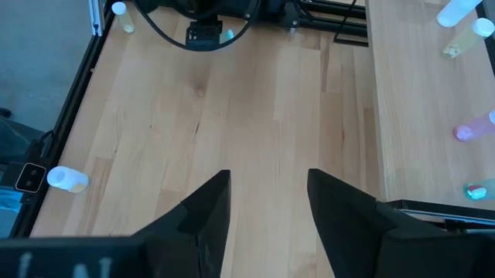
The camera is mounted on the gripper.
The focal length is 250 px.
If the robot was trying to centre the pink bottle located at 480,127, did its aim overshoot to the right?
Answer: no
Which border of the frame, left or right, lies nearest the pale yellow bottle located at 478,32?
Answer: right
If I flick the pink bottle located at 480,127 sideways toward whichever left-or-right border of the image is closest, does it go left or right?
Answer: right
